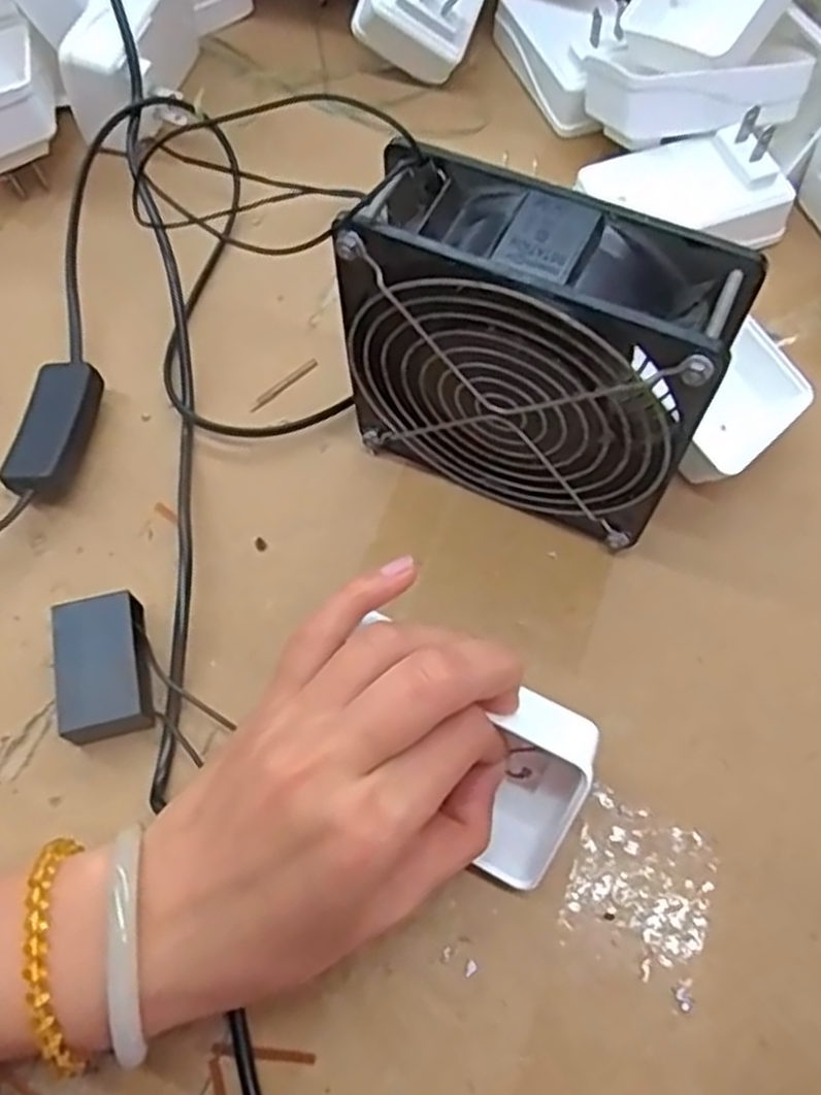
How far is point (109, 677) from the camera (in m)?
0.284
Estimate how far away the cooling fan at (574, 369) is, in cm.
28.5
